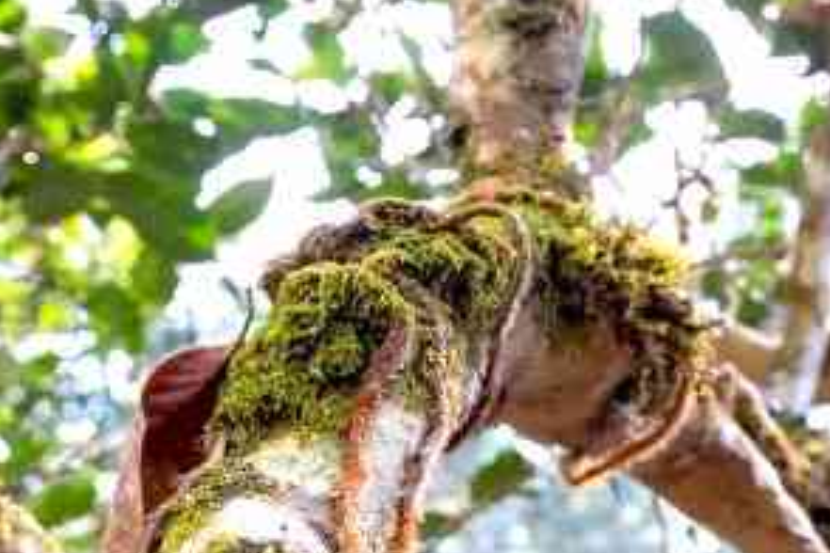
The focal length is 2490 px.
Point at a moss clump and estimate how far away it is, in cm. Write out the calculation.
Pixel: (458, 292)
Opposite edges: (238, 354), (678, 258)
Size in pixels = √((678 − 238)² + (354 − 258)²) = 450 px
Real size ≈ 21.6 cm
Distance = focal length × real size / size in pixels = 2490 × 21.6 / 450 = 119.5 cm
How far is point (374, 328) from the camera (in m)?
1.138
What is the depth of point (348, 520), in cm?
105.4
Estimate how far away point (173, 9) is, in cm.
172.8
